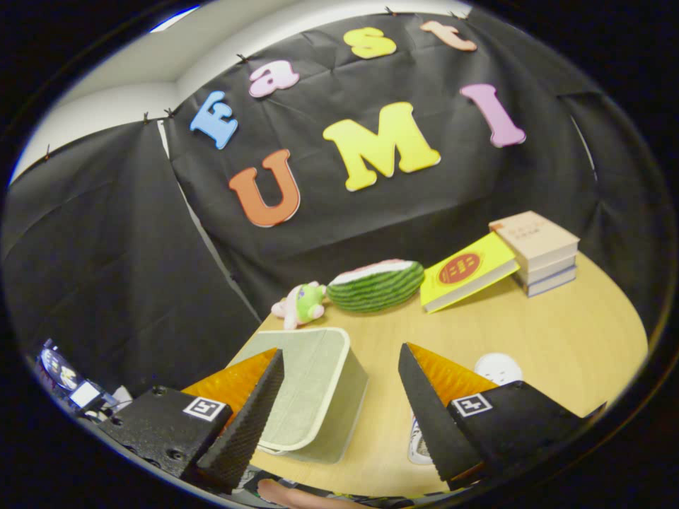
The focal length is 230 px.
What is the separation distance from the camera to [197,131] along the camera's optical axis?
0.81m

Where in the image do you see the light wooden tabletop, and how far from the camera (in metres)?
[518,333], 0.334 metres

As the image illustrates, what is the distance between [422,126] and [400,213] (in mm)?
374

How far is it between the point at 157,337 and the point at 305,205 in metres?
0.96

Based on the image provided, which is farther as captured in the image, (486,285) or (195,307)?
(195,307)

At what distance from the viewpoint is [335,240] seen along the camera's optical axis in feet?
2.82

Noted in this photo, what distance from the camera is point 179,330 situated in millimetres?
812

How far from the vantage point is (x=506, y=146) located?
0.55 metres

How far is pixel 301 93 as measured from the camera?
0.65 m

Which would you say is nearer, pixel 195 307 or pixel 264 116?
pixel 264 116

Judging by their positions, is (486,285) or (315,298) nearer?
(486,285)

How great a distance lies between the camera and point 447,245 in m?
0.76

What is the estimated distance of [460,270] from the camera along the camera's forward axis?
54.4 cm

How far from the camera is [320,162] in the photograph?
2.505ft

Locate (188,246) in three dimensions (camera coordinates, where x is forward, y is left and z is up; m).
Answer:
(0.947, 0.745, 0.048)

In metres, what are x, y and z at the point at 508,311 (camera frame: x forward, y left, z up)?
(0.409, -0.396, -0.152)

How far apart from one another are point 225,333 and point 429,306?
99.3 cm

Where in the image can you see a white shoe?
[497,368]

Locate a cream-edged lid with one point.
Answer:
(311, 389)

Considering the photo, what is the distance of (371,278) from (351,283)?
2.34 inches
